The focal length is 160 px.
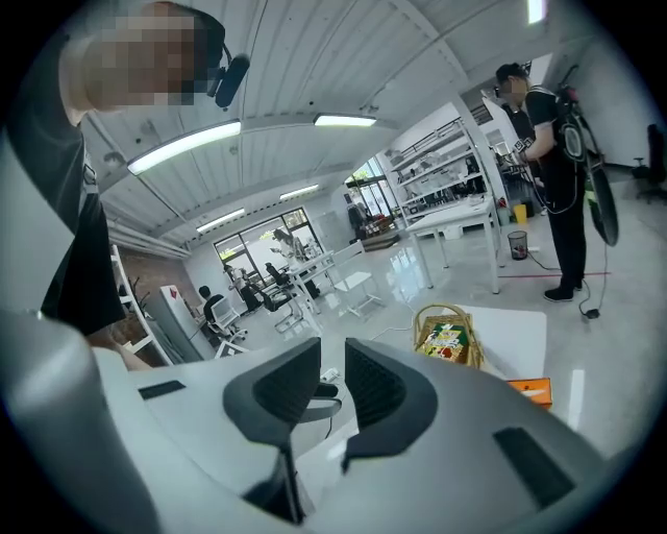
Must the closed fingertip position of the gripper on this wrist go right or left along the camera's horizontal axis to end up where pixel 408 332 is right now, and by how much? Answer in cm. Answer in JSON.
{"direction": "right", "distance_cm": 64.9}

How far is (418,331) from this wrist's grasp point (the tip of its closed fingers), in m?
0.465

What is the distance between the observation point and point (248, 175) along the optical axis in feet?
8.834

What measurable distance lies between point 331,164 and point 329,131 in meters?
1.542

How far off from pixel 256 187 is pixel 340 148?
2.164 metres

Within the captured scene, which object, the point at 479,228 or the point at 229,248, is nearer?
the point at 479,228

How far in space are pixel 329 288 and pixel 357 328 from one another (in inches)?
71.72

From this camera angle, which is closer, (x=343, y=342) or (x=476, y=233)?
(x=343, y=342)

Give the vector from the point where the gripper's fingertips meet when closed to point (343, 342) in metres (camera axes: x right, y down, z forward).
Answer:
(0.094, 0.781, 1.428)

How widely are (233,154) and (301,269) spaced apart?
2.124 m

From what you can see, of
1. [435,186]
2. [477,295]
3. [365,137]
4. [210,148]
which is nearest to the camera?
[477,295]

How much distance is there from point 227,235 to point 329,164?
3.554m

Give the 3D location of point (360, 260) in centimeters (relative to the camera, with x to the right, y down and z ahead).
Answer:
(28.6, -2.8, 177.7)

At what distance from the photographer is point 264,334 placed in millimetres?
2578

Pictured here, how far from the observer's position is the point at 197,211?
8.536 feet

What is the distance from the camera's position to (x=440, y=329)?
1.316 feet

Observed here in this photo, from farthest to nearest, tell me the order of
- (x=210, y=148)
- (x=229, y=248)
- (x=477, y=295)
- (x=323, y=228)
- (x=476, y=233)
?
(x=323, y=228) > (x=229, y=248) > (x=476, y=233) > (x=210, y=148) > (x=477, y=295)

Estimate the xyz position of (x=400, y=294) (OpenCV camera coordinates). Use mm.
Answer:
(829, 404, 1879)

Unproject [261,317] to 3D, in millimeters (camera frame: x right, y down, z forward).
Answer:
(-1817, 1350, 3541)

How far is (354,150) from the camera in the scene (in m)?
3.662

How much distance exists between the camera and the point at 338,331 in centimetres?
177.6

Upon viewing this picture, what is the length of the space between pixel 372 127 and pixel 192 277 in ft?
19.499

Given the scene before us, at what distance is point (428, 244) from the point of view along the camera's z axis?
9.936 ft

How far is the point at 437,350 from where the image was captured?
0.329 meters

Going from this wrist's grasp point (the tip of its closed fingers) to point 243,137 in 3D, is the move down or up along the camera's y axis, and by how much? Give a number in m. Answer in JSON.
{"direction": "up", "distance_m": 1.823}

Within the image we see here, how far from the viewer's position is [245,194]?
10.110 feet

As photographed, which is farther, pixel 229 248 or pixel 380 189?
pixel 380 189
